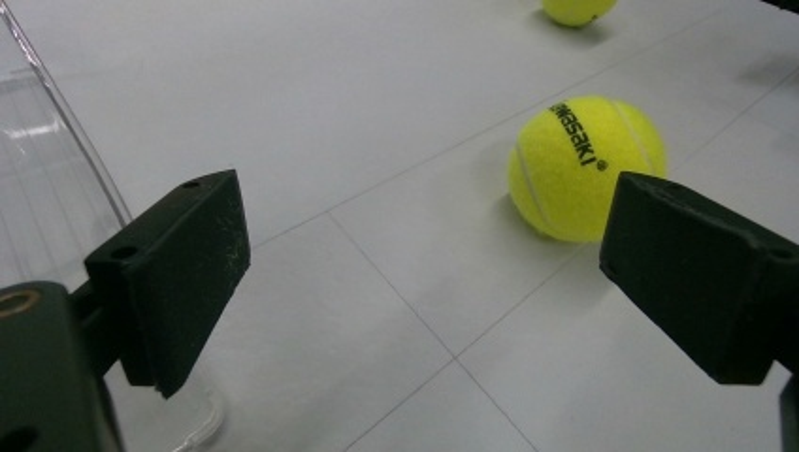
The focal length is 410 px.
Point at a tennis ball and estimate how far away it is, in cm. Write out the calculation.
Location: (588, 138)
Edge pixels: (526, 217), (636, 110)
Span in pixels = sqrt((636 - 526)^2 + (217 - 110)^2) = 153 px
Real span: about 6.3 cm
Distance = focal length * real span / span in pixels = 410 * 6.3 / 153 = 16.9 cm
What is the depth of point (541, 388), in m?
0.16
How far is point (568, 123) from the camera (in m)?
0.17
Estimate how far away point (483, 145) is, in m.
0.24
